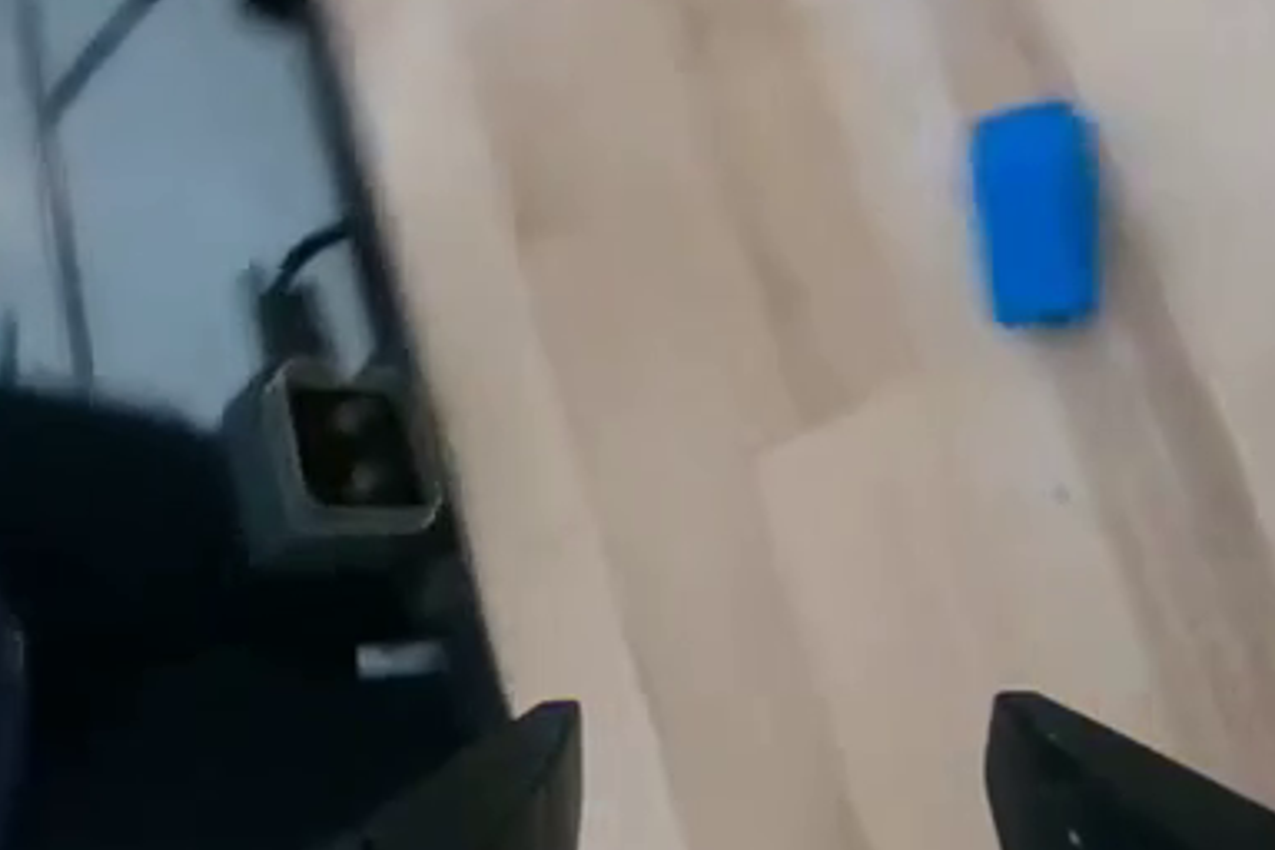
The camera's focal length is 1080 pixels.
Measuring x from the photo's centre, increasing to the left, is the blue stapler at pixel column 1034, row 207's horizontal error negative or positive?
negative
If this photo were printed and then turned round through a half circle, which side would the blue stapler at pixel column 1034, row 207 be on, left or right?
left
